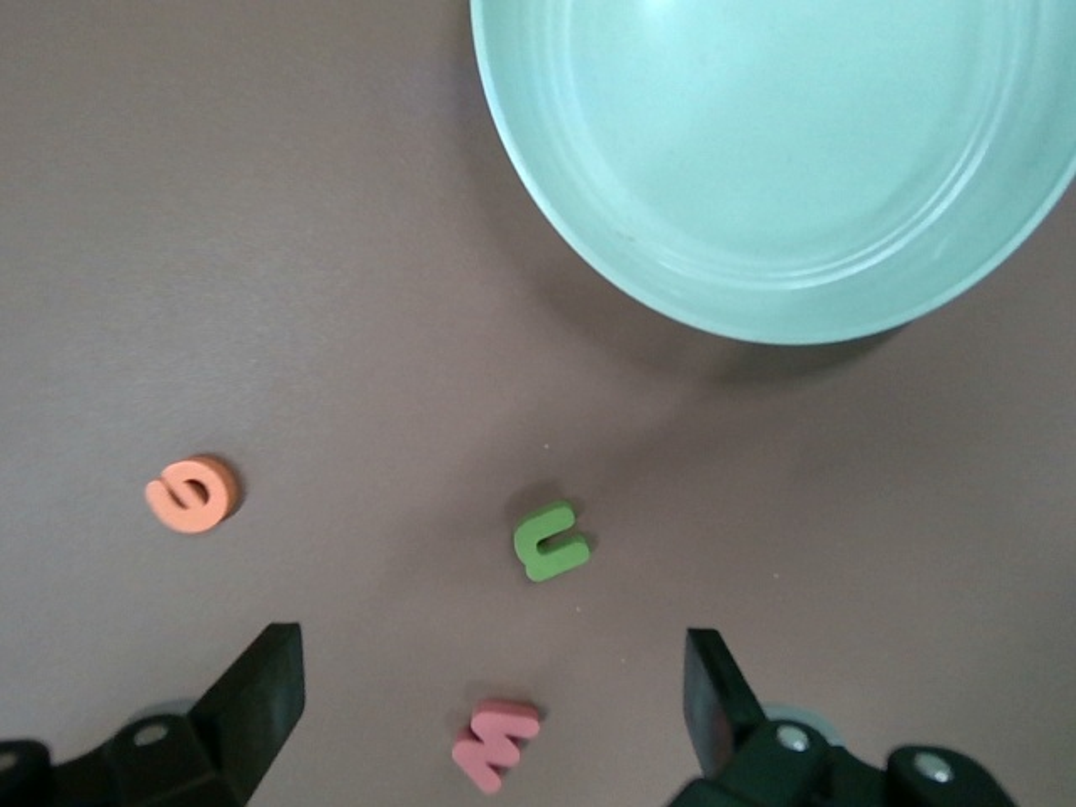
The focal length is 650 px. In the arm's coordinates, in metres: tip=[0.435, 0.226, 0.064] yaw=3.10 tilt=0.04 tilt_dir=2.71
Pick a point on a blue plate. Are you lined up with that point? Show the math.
Blue plate: pixel (791, 172)
Spot straight below the gripper: (502, 542)
Offset right in the image ≈ 0.100 m
Offset up in the image ≈ 0.128 m
Image right, in the arm's axes = (cos(yaw), sin(yaw)) = (cos(3.10), sin(3.10)) = (-0.999, 0.042)
Image up, in the arm's axes = (-sin(yaw), cos(yaw)) = (-0.042, -0.999)
Move = offset right * image right + offset up * image up = 0.100 * (-0.999, 0.042) + 0.128 * (-0.042, -0.999) = (-0.105, -0.124) m
Target = tip + move = (0.435, 0.226) + (-0.105, -0.124) = (0.330, 0.102) m
Distance to move = sqrt((-0.105)^2 + (-0.124)^2) = 0.162 m
Lined up (within 0.02 m)? 0.162 >= 0.02, so no
